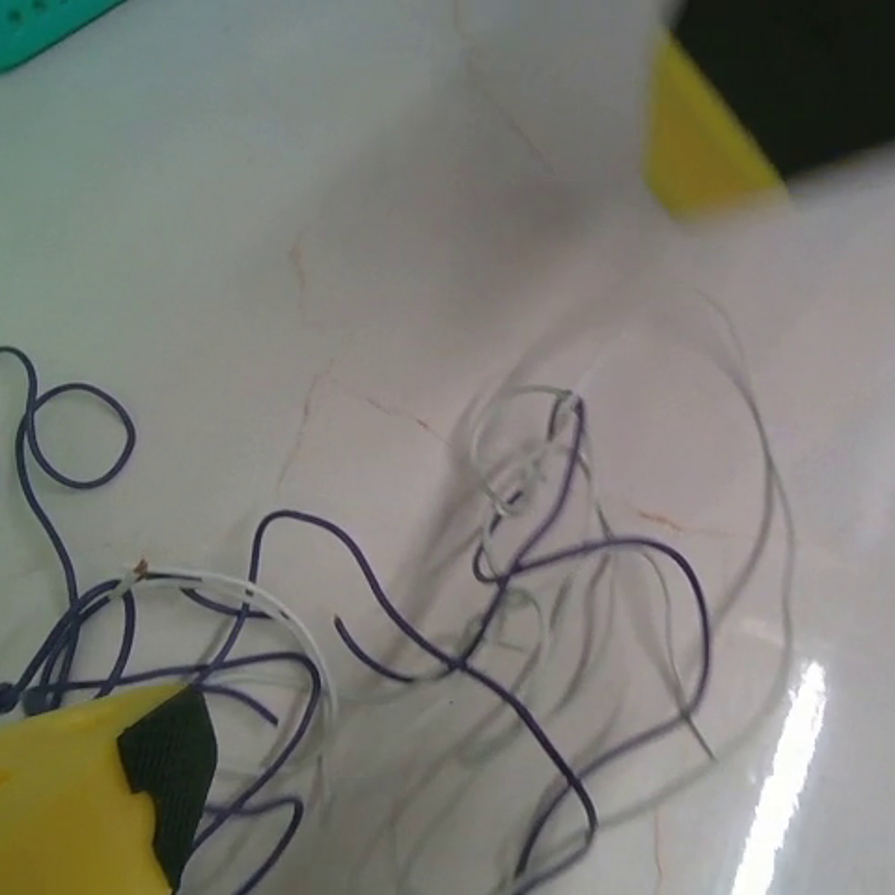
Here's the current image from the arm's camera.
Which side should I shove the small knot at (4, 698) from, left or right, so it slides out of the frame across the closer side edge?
Right.

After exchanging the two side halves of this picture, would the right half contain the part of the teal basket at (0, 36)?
Yes.

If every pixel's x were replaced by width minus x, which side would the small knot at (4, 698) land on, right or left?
Right.

